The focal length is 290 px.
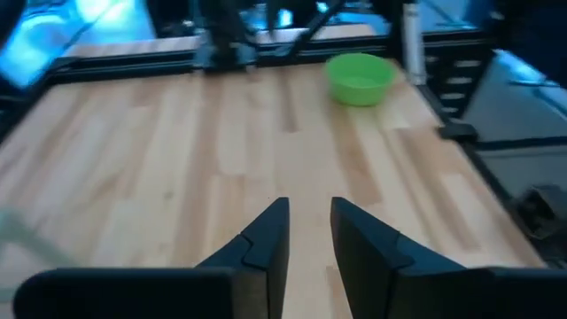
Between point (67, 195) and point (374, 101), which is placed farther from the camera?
point (374, 101)

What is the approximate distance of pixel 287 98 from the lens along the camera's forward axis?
0.528 meters

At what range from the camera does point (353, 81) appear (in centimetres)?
55.0

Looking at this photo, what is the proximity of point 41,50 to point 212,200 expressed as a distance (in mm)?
3513

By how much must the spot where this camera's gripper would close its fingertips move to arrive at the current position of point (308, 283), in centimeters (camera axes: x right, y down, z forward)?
(1.4, 10.6, 18.7)

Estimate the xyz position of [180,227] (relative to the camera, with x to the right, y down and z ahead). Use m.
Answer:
(-0.128, 0.079, 0.348)

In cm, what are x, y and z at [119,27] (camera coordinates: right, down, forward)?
(-179.1, -144.6, 305.4)

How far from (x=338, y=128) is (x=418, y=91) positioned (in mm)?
189

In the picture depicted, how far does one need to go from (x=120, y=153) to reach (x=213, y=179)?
16.5cm

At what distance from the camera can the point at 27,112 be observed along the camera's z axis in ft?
1.728

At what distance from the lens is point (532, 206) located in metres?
0.310

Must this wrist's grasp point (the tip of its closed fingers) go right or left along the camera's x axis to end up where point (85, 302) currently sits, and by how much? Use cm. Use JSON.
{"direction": "left", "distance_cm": 3.6}

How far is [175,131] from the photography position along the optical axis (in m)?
0.474

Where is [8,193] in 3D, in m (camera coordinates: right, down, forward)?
(-0.385, 0.043, 0.395)

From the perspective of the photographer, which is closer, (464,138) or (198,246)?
(198,246)

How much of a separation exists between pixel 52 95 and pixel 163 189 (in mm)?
389

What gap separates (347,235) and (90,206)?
0.400m

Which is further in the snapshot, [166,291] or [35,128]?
[35,128]

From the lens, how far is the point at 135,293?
0.036 meters

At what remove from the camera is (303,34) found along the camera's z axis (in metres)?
0.584

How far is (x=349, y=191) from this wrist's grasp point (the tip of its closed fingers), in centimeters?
27.7

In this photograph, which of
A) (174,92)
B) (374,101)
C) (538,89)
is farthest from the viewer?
(538,89)

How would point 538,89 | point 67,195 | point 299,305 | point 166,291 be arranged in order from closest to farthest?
point 166,291
point 299,305
point 67,195
point 538,89

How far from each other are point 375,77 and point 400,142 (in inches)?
6.31

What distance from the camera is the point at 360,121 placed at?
47.5 centimetres

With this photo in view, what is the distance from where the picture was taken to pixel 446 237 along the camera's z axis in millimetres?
326

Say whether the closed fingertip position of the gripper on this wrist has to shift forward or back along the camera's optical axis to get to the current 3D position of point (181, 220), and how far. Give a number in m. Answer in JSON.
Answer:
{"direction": "forward", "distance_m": 0.245}
